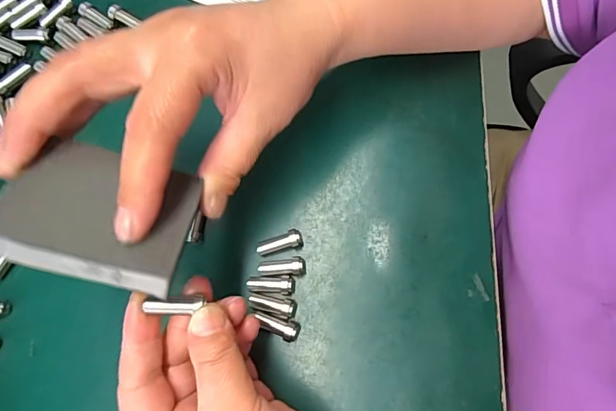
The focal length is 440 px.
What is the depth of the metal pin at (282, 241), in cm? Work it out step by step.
Edge pixels: (256, 248), (302, 238)
Actual size ~ 2.9 cm
Apparent size = sqrt((302 - 256)**2 + (248 - 238)**2) = 47 px
Distance from the camera = focal length * actual size / apparent size = 440 * 2.9 / 47 = 27.1 cm
